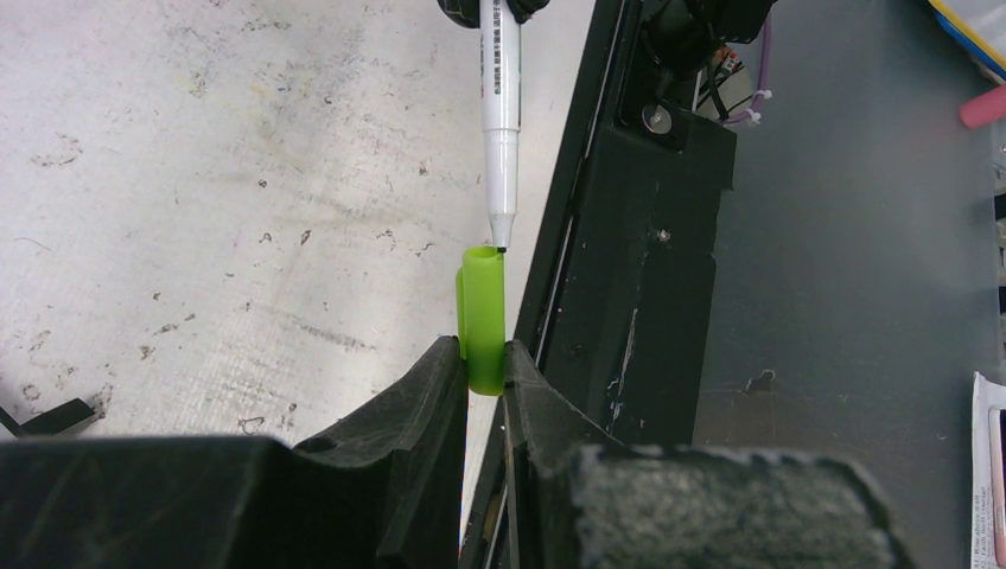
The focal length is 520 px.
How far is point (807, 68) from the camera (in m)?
0.54
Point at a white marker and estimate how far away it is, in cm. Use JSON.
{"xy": [501, 30], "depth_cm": 12.2}
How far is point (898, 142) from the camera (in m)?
0.57
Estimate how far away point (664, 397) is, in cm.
39.8
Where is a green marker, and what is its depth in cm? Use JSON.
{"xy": [479, 275], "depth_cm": 13.2}
